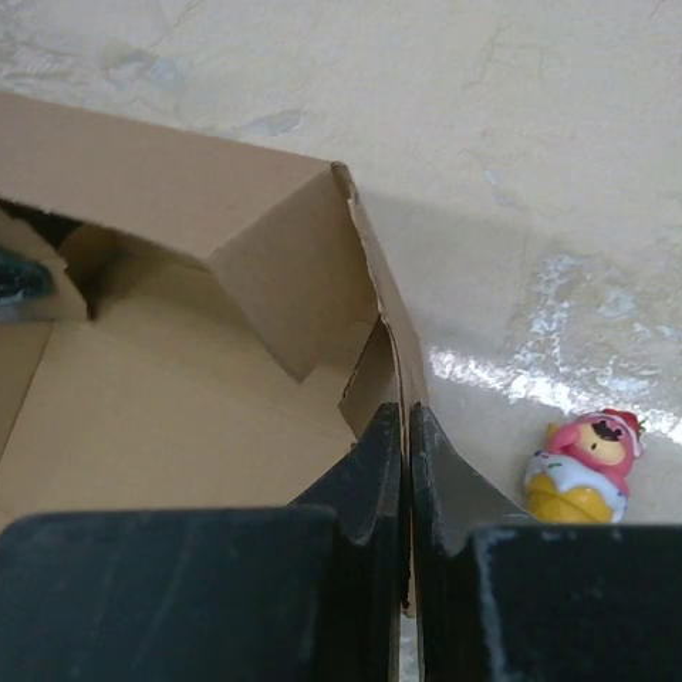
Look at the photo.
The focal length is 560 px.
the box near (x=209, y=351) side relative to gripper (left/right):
Left.
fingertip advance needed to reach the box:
8.7 centimetres.
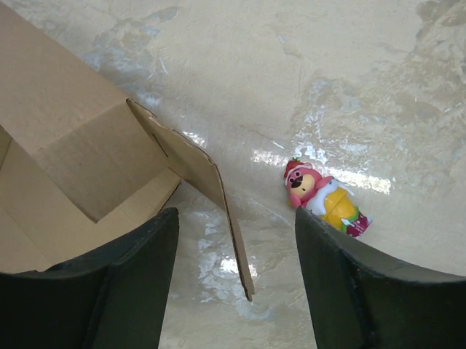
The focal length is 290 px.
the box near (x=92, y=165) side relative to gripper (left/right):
Left.
